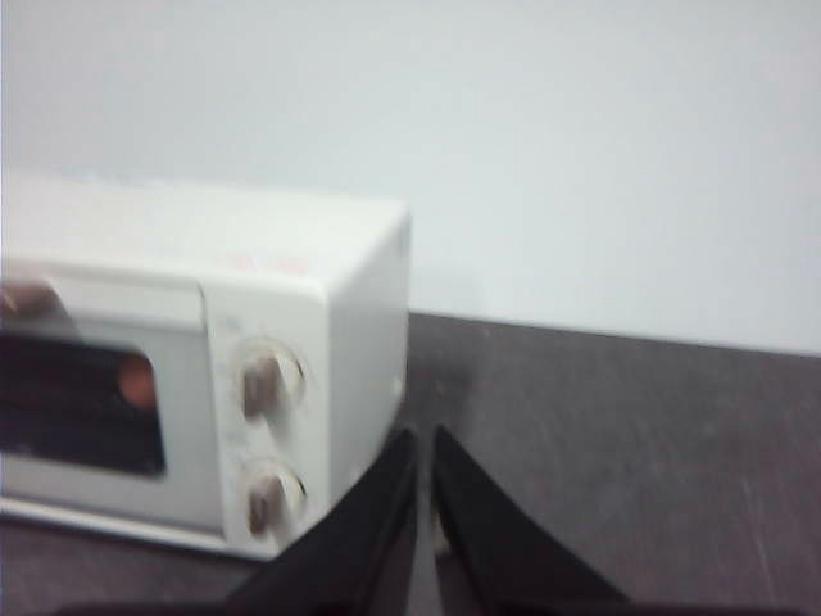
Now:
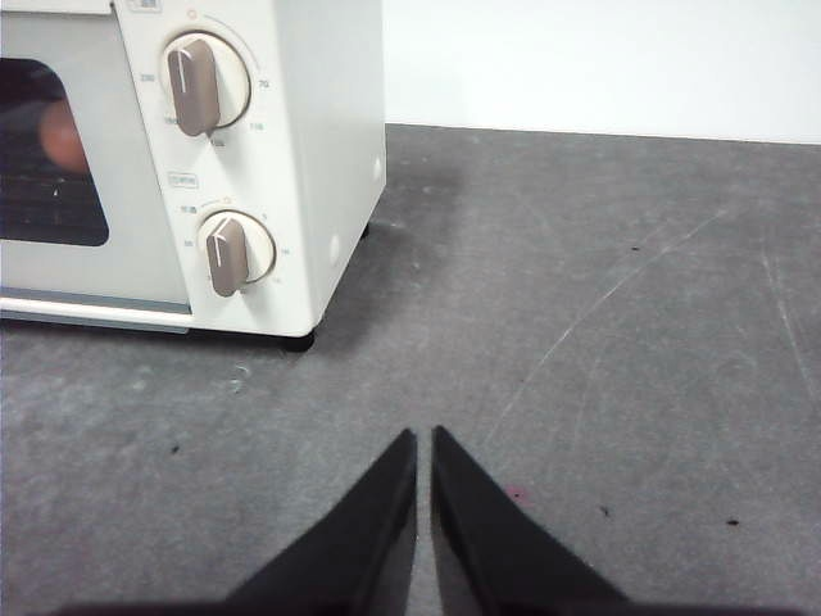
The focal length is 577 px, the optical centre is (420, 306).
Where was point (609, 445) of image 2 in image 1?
out of view
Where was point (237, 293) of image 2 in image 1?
[269, 529]
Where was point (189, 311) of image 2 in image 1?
[222, 537]
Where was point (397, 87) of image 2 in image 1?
[418, 283]
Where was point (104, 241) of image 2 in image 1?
[163, 477]
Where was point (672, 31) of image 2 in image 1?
[661, 253]
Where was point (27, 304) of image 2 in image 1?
[87, 520]
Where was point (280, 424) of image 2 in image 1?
out of view
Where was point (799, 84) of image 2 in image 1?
[780, 300]
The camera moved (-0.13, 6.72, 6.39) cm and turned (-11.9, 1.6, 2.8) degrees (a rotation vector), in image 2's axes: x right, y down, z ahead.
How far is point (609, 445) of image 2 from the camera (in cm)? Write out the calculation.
In image 1: out of view, so can't triangulate
Estimated depth ≈ 27.6 cm
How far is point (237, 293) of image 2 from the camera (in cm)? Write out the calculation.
In image 1: (269, 529)
Lens distortion: small
Without the rotation = (269, 529) rotated by (11.9, -1.6, -2.8) degrees = (268, 408)
Parallax in y = 408 - 293 = 115 px
Pixels from centre = 408 - 306 = 102 px
Depth = (focal length · move down - pixels from centre · move ahead) / parallax = (577 · 6.72 - 102 · 6.39) / 115 = (3877.44 - 651.78) / 115 = 3225.66 / 115 = 28.0 cm
